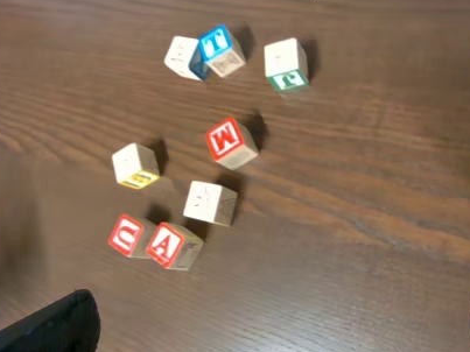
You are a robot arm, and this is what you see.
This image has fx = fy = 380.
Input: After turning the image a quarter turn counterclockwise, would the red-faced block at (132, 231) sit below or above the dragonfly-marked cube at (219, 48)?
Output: Below
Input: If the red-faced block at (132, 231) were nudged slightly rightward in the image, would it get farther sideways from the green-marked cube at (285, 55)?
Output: No
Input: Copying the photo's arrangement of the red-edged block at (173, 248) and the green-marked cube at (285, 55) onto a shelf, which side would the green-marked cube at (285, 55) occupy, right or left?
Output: Right
